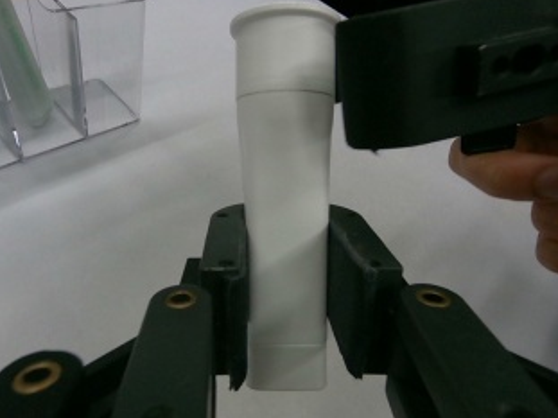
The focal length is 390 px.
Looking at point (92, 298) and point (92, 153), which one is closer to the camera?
point (92, 298)

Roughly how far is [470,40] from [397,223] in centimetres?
22.2

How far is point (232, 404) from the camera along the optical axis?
17.0 centimetres

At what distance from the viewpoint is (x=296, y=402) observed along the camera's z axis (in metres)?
0.180

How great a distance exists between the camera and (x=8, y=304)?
16.8cm

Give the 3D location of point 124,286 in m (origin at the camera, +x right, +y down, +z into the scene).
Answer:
(-0.078, 0.039, 0.190)

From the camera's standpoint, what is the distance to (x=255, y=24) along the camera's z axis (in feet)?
0.254

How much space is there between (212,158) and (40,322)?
0.146m

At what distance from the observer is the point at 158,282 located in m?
0.197

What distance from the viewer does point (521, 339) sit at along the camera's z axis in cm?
24.5

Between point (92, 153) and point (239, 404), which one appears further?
point (92, 153)

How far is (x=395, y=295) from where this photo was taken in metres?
0.066

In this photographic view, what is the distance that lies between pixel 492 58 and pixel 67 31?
196mm

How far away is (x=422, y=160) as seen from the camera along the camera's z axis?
33.8 centimetres

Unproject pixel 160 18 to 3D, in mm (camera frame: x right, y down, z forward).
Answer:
(-117, -187, 373)

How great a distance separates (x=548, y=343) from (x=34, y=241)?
0.996 feet

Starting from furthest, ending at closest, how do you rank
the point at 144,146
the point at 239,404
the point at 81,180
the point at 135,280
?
the point at 144,146
the point at 81,180
the point at 135,280
the point at 239,404
